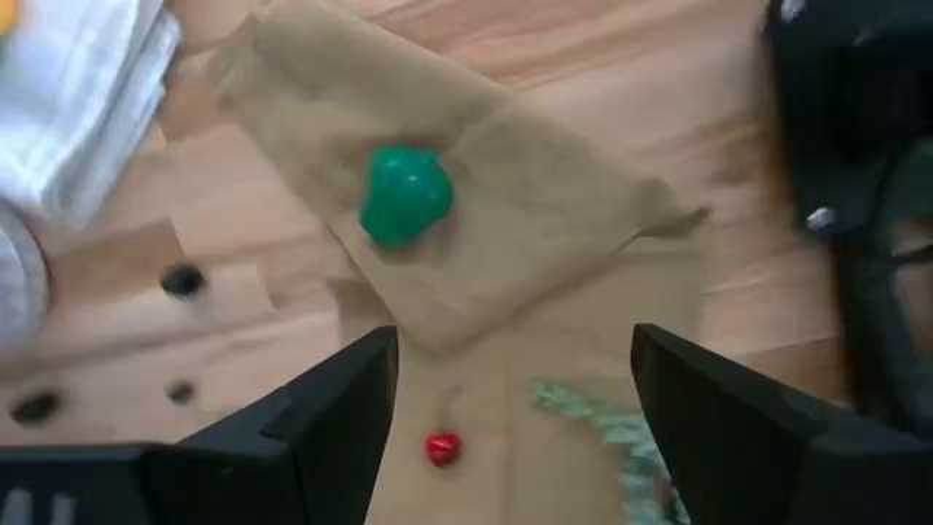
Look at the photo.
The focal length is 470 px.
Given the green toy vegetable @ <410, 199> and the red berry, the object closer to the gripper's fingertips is the green toy vegetable.
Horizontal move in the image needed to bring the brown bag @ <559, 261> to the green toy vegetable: left.
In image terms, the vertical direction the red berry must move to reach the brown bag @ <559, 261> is up.
